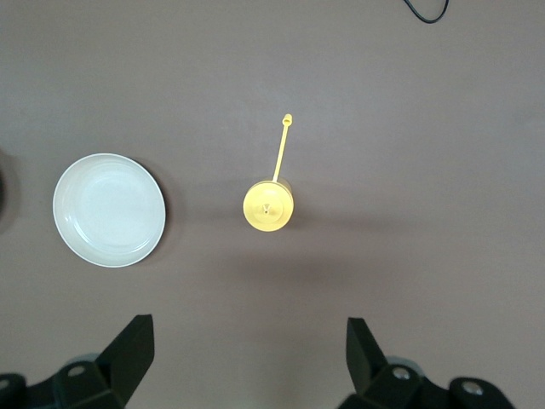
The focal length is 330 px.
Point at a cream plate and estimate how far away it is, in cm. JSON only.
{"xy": [108, 204], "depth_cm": 57.9}
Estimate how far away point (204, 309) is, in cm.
60.4
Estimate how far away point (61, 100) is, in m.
0.564
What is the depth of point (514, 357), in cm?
58.8
